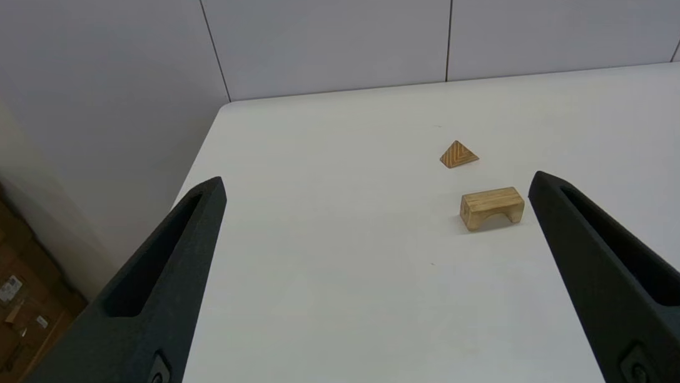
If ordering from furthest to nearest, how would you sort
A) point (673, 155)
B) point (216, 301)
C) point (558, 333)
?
point (673, 155), point (216, 301), point (558, 333)

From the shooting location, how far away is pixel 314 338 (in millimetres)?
357

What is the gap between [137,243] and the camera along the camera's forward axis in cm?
100.8

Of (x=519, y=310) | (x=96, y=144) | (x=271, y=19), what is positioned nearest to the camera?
(x=519, y=310)

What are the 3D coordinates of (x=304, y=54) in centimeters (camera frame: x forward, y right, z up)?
(70.9, -6.1, 23.7)

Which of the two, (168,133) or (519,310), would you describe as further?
(168,133)

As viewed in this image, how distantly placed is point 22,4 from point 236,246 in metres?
0.567

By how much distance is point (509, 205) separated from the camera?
16.63 inches

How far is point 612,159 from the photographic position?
0.511 m

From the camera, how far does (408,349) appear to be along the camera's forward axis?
33.9 centimetres

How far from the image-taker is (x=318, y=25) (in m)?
0.678

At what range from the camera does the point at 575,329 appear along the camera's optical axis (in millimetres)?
335

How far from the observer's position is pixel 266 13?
2.190 ft

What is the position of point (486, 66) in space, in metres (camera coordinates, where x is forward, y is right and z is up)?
(0.716, 0.261, 0.222)

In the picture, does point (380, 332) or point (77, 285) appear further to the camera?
point (77, 285)

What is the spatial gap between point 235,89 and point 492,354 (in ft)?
2.035

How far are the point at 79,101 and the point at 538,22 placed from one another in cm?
83.1

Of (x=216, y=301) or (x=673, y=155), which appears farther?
(x=673, y=155)

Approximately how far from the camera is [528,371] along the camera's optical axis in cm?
31.2

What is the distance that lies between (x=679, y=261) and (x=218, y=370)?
0.445 m

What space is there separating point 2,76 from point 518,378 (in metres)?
0.925

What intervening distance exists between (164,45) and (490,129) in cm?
55.5

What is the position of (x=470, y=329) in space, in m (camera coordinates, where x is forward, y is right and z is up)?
(0.347, 0.115, -0.122)
